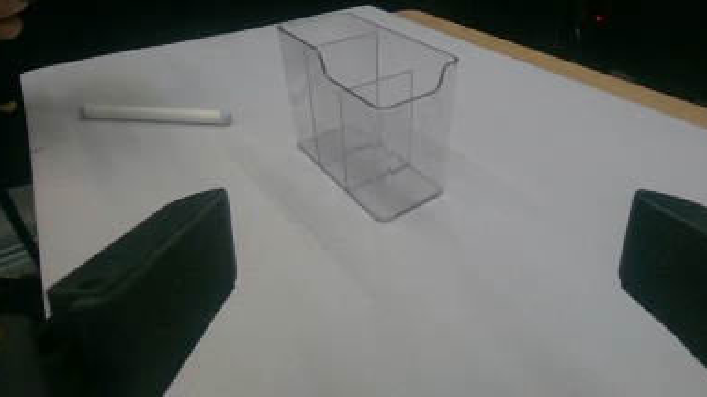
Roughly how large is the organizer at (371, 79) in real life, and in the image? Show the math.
Actual span ≈ 14.9 cm
Edge pixels: (363, 18), (395, 216)
Span in pixels = √((395 − 363)² + (216 − 18)²) = 201 px
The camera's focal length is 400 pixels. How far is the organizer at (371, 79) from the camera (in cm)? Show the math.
Depth = focal length × actual span / span in pixels = 400 × 14.9 / 201 = 29.7 cm
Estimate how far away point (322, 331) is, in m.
0.204
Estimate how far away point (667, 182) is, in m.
0.307
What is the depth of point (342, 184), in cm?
29.4
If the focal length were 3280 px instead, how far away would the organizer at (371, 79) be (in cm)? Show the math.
Depth = focal length × actual span / span in pixels = 3280 × 14.9 / 201 = 243.1 cm
